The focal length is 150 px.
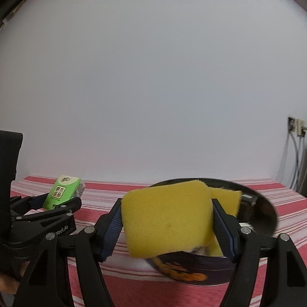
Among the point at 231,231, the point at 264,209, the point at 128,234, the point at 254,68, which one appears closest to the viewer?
the point at 231,231

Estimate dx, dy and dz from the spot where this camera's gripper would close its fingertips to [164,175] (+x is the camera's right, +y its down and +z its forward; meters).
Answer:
(0.027, 0.032, 0.380)

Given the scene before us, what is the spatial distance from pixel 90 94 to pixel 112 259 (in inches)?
19.31

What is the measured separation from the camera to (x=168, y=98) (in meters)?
0.449

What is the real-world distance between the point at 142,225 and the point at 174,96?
0.433 metres

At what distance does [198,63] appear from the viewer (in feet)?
1.359

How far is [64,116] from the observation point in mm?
480

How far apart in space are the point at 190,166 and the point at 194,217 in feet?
1.366

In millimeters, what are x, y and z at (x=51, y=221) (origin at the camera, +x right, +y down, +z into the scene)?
(-97, 60, 101)

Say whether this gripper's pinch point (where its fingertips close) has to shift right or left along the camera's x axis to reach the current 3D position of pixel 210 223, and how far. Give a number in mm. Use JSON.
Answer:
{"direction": "right", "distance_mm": 29}

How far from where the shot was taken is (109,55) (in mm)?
416

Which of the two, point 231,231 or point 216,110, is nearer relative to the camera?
point 231,231

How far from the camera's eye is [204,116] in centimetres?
45.5

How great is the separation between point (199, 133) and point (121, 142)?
265mm

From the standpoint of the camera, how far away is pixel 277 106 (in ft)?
1.381

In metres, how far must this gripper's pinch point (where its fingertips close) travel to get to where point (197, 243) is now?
0.049

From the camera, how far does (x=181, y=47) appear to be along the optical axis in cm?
40.2

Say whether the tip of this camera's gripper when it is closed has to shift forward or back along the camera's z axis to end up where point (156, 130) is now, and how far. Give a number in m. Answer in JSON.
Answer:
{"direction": "forward", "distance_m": 0.349}

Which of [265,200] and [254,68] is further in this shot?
[254,68]

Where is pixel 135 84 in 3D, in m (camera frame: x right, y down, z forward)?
(-0.062, -0.227, 0.443)

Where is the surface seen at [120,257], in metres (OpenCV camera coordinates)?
(-0.055, 0.162, 0.183)

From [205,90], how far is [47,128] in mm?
634

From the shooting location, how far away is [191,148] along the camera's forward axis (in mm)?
481

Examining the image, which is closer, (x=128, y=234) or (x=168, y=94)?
(x=128, y=234)

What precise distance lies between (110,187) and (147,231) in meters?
0.402

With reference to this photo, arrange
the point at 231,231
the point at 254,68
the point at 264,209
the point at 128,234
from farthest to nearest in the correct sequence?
the point at 254,68, the point at 264,209, the point at 128,234, the point at 231,231

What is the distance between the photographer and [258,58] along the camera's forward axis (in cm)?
38.4
